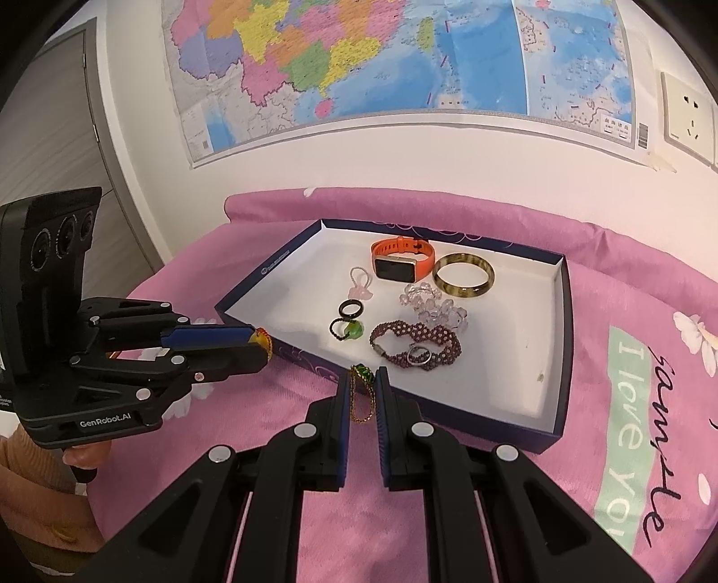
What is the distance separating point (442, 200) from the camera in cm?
31.8

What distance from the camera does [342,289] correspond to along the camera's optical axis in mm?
274

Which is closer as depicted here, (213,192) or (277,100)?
(277,100)

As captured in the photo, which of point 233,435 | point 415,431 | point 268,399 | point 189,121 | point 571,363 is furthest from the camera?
point 189,121

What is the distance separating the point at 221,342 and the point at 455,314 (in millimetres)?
176

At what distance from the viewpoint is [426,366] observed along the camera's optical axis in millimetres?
191

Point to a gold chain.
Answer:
(361,397)

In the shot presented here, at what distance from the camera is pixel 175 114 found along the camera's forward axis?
47.5 cm

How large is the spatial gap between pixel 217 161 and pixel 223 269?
366 mm

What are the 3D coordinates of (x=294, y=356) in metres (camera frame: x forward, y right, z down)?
(0.201, -0.050, 0.035)

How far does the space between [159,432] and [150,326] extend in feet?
0.40

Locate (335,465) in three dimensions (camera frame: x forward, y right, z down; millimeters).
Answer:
(69, -7, 44)

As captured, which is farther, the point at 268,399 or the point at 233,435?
the point at 268,399

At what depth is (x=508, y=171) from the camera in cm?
26.0

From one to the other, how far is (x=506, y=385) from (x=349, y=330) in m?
0.13

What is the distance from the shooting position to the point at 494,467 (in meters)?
0.06

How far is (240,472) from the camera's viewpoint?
0.211 feet

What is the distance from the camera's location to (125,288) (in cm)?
102.6
